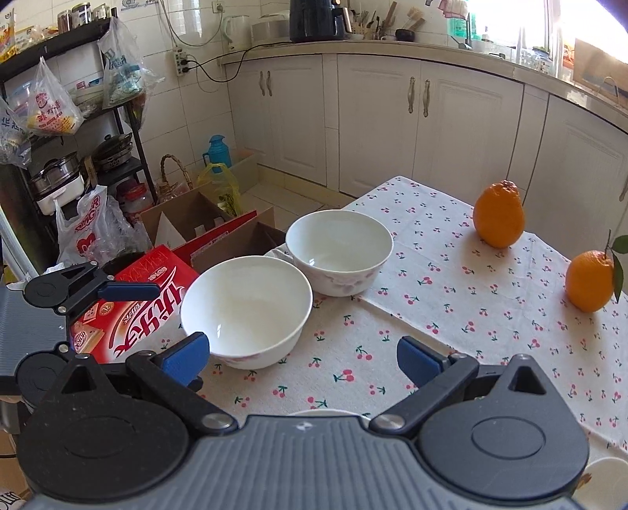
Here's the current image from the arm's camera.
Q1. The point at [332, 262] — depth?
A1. I'd estimate 35.0 cm.

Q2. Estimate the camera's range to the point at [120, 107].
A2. It's about 114.7 cm away.

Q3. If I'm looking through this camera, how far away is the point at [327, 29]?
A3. Estimated at 97.7 cm.

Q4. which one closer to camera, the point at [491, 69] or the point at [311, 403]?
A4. The nearer one is the point at [311, 403].

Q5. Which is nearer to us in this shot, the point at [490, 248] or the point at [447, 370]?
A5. The point at [447, 370] is closer.

